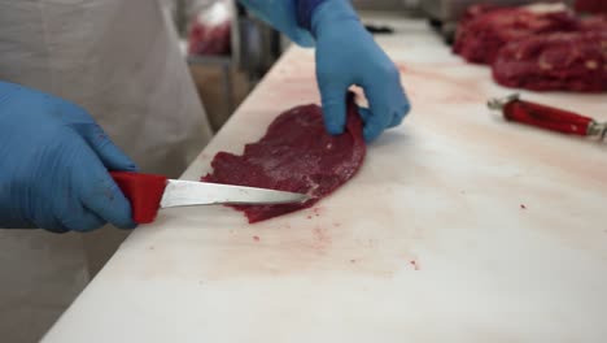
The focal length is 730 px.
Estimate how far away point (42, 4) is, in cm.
78.7
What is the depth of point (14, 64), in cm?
79.2
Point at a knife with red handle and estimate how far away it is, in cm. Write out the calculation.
Pixel: (188, 195)
Endpoints: (121, 190), (308, 198)
Apparent span = sqrt((308 - 121)**2 + (198 - 190)**2) = 187 px
Physical span ~ 17.5 cm
Distance from the camera = focal length * physical span / apparent span = 730 * 17.5 / 187 = 68.3 cm
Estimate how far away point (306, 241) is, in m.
0.69
